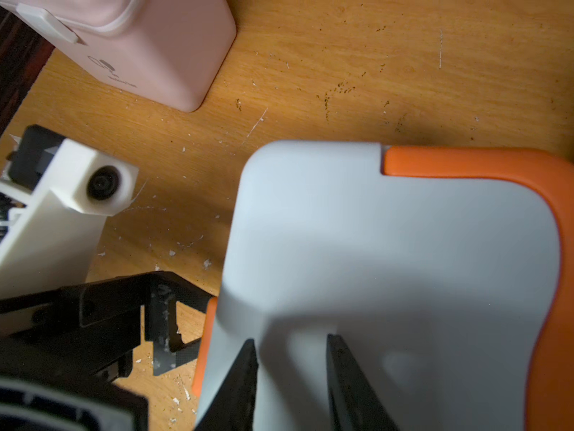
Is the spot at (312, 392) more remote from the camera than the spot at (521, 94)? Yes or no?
No
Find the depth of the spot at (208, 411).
65mm
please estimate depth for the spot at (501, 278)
89mm
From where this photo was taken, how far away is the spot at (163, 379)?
263mm
